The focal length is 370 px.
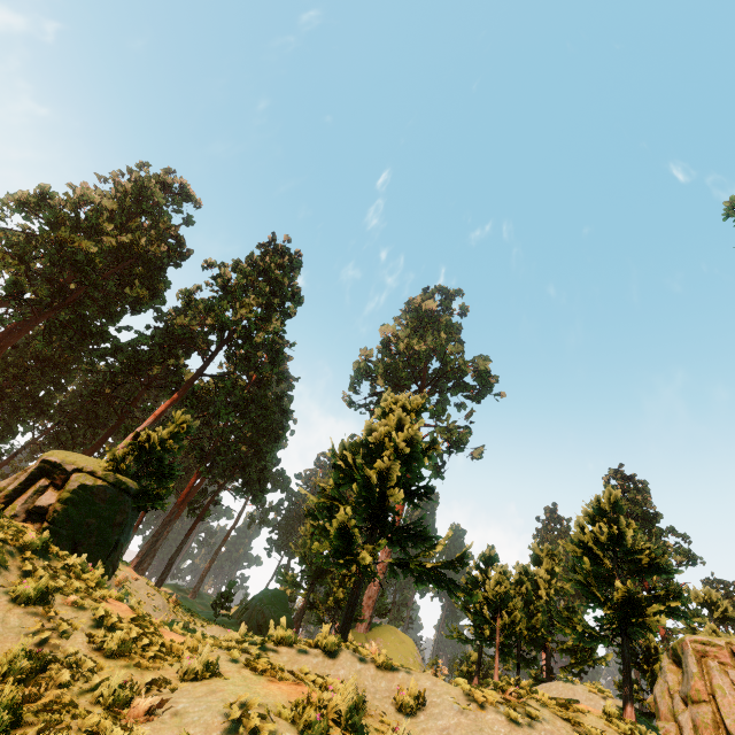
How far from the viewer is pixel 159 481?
14.7 meters

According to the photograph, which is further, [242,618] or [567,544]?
[242,618]

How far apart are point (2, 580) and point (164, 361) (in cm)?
3482

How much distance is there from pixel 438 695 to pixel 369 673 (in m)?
1.43

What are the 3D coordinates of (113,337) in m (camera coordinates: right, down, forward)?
(-24.70, -2.96, 35.69)

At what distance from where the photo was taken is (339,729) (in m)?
5.32

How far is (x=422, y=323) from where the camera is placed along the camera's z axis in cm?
6116

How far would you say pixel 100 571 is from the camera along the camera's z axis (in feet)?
28.2

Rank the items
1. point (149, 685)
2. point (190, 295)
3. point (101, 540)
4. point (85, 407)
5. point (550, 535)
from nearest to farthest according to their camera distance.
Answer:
point (149, 685)
point (101, 540)
point (190, 295)
point (85, 407)
point (550, 535)

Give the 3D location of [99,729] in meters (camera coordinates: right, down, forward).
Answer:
(-2.95, 3.99, 4.05)

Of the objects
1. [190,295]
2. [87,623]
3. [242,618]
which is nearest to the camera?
[87,623]

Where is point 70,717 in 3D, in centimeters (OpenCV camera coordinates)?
(-367, 432, 454)

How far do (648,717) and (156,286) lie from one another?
4635cm

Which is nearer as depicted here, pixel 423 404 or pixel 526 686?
pixel 526 686

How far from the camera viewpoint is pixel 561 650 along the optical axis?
22.7 meters

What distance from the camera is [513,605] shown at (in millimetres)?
12703

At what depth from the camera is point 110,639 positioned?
6.41 metres

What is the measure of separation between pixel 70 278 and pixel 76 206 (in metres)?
7.58

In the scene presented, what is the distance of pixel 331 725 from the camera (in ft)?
17.3

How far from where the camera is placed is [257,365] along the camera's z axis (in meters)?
37.7

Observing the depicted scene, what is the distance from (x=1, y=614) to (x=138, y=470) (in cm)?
875

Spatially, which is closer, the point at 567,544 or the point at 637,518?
the point at 567,544

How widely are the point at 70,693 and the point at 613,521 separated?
13.2 metres
